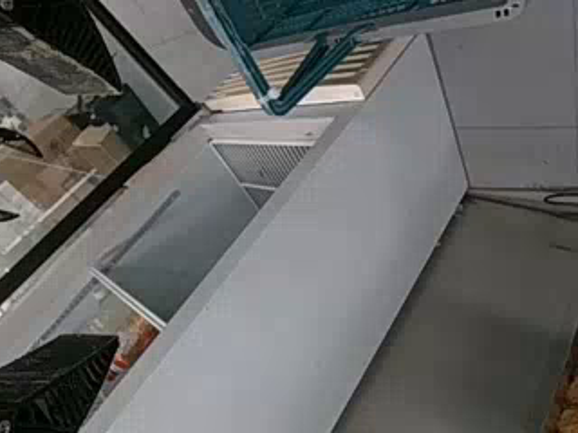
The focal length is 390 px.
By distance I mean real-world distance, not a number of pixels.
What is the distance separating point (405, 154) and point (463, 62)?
227mm

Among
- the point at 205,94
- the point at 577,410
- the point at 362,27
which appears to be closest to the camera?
the point at 362,27

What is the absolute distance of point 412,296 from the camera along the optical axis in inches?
37.62

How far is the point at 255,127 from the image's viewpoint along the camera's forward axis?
900 mm

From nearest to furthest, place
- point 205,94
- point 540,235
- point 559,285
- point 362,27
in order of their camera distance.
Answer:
point 362,27
point 559,285
point 540,235
point 205,94

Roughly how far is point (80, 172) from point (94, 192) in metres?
0.067

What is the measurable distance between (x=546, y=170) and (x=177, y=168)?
88.4 cm

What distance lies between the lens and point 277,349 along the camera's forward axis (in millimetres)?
629

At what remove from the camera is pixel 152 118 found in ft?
3.313

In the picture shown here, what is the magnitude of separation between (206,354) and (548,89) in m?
0.791

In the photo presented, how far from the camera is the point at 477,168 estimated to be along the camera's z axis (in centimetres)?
101.8

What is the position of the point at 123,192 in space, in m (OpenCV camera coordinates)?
(-0.407, -0.060, 0.940)

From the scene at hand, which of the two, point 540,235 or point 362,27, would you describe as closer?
point 362,27

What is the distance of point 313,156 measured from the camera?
65.9 centimetres

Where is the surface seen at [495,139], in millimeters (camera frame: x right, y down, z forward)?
(473, -177, 921)

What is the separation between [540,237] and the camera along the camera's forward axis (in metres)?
0.935

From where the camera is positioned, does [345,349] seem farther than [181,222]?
No

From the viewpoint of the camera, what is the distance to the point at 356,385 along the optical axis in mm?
850

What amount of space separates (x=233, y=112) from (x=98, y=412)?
73.4 centimetres

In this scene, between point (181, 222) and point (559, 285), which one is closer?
point (559, 285)

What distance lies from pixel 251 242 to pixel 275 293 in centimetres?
9.5

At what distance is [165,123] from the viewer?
3.287 ft

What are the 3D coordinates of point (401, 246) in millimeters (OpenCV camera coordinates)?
(243, 65, 865)
